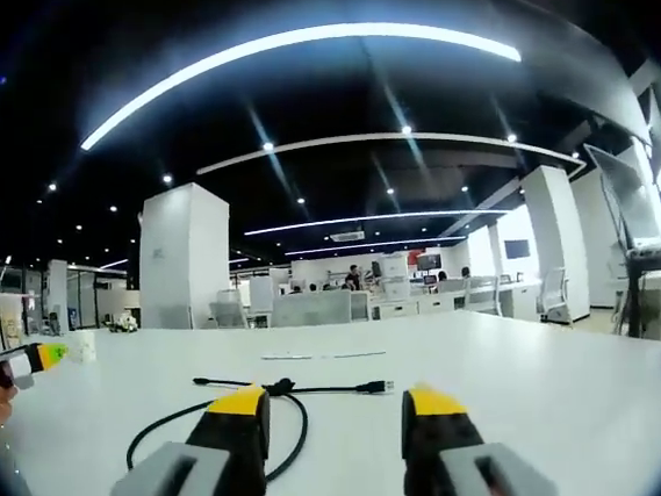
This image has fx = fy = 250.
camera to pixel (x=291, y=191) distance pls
4.412 meters

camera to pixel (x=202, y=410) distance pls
0.243 meters

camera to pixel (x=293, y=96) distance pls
2.321 meters

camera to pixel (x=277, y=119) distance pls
2.647 meters

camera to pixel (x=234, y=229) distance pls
5.568 meters

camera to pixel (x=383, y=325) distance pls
0.919 meters

